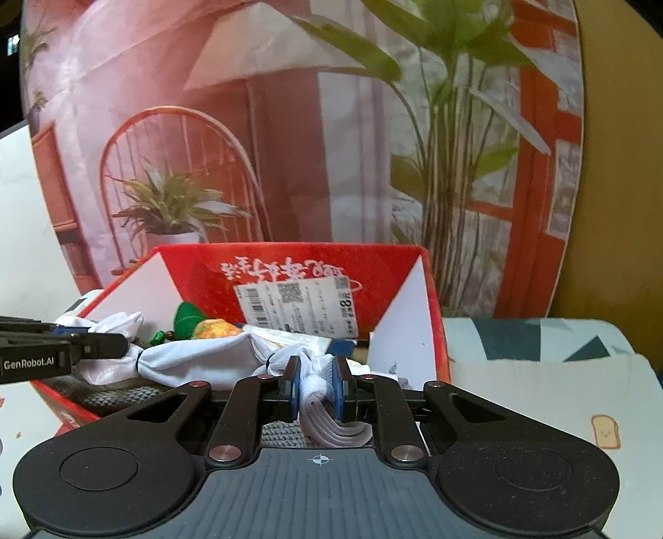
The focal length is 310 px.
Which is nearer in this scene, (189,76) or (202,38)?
(202,38)

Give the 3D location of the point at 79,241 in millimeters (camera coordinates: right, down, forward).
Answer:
(-653, -131, 649)

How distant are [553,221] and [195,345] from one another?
49.2 centimetres

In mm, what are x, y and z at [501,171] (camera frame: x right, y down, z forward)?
(256, -165, 358)

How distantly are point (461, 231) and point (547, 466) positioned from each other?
436mm

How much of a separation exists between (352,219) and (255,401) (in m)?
0.422

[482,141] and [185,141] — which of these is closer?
[482,141]

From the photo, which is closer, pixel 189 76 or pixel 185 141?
pixel 189 76

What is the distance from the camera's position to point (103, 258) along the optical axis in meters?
0.660

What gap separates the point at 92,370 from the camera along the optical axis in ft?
0.621

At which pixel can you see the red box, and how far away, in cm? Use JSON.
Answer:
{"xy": [290, 257], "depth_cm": 31.1}

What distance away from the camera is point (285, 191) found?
0.471m

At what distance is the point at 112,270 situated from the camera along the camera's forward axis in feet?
2.220

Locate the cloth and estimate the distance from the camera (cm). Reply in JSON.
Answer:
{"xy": [199, 359], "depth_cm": 17.9}

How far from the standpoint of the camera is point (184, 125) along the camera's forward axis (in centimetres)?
43.2

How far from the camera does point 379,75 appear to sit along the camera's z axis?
1.101ft

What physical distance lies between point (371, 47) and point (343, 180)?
20.6cm

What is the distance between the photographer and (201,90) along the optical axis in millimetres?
393

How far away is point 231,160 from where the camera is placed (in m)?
0.455

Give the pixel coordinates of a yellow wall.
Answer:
(622, 166)
